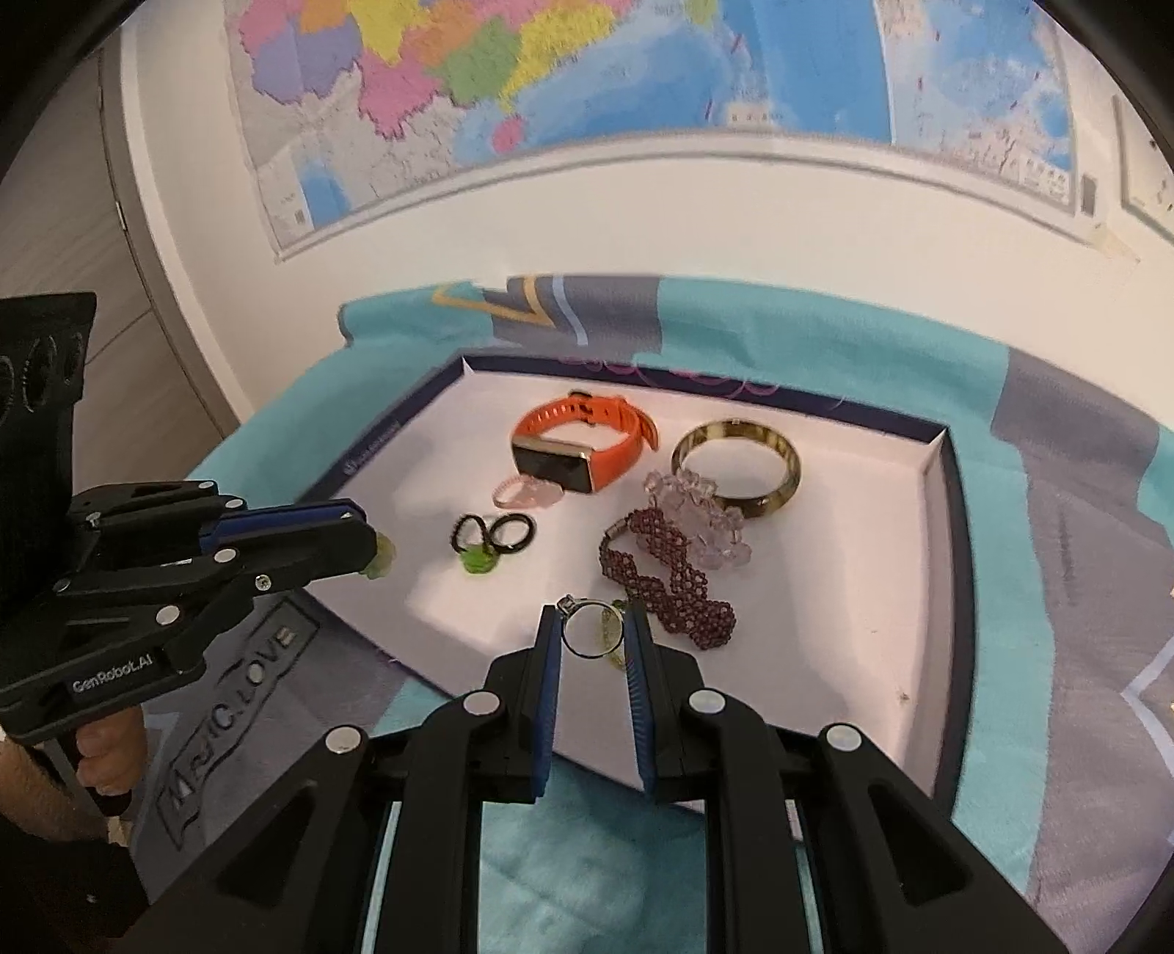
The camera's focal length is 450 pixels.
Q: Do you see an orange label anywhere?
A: No
